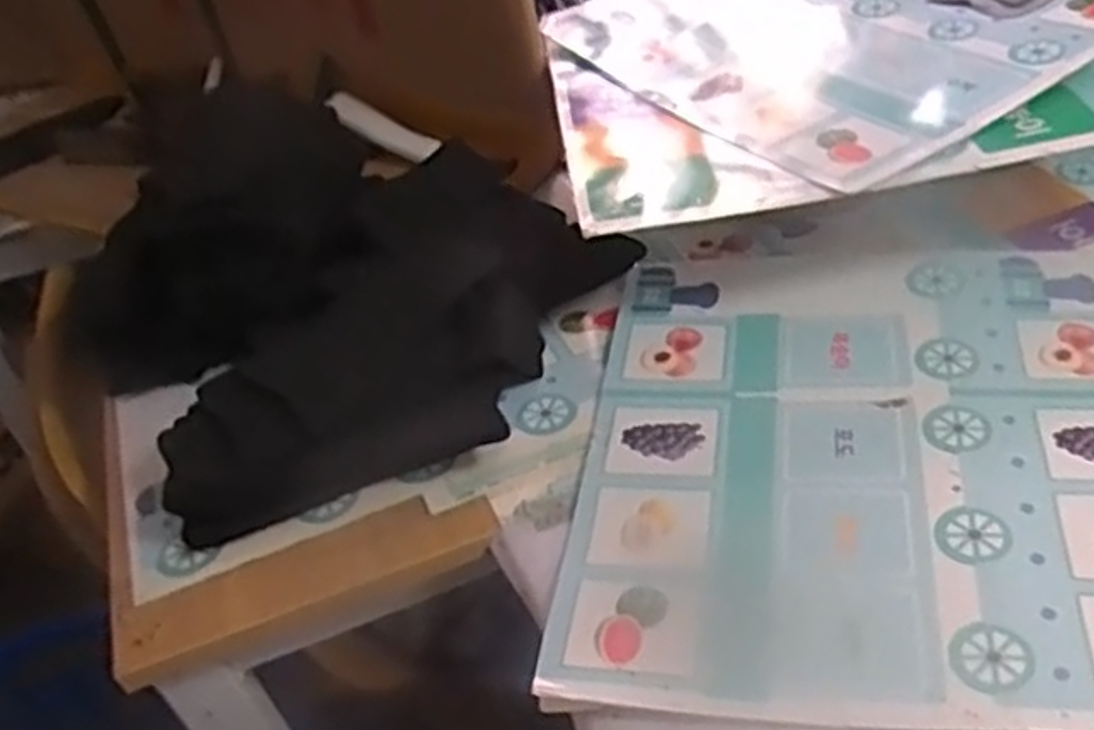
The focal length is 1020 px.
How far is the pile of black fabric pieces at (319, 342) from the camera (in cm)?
67.5
